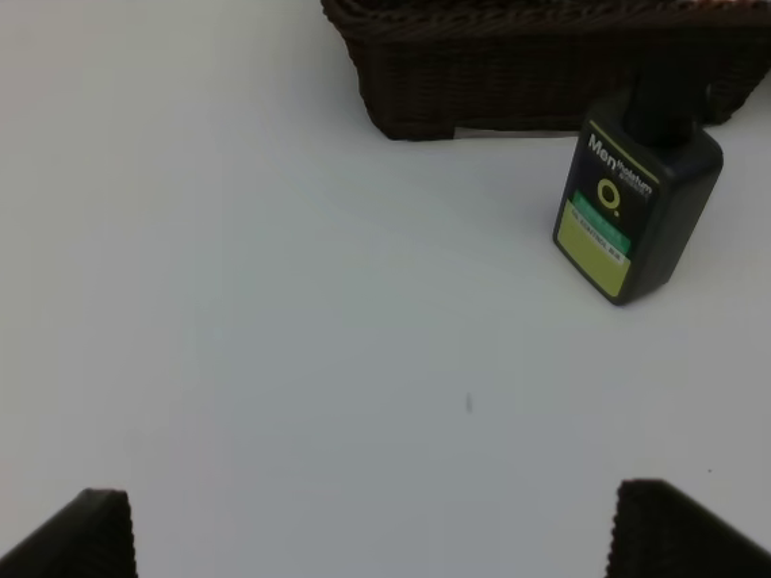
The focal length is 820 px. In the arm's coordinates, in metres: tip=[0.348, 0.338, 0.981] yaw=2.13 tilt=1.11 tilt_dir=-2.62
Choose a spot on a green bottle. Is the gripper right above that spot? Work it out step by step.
Green bottle: pixel (633, 205)
Spot straight below the gripper: below the picture
Gap right in the picture: about 0.139 m
Gap up in the picture: about 0.228 m
Picture right, in the arm's axes = (cos(yaw), sin(yaw)) = (cos(2.13), sin(2.13)) = (-0.531, 0.848)
Picture up, in the arm's axes = (-sin(yaw), cos(yaw)) = (-0.848, -0.531)
Move = gap right * picture right + gap up * picture up = 0.139 * (-0.531, 0.848) + 0.228 * (-0.848, -0.531) = (-0.267, -0.003) m
New position = tip + move = (0.348, 0.338) + (-0.267, -0.003) = (0.081, 0.335) m
Length of the move = sqrt((-0.267)^2 + (-0.003)^2) = 0.267 m
Lined up (within 0.02 m)? 0.267 >= 0.02, so no
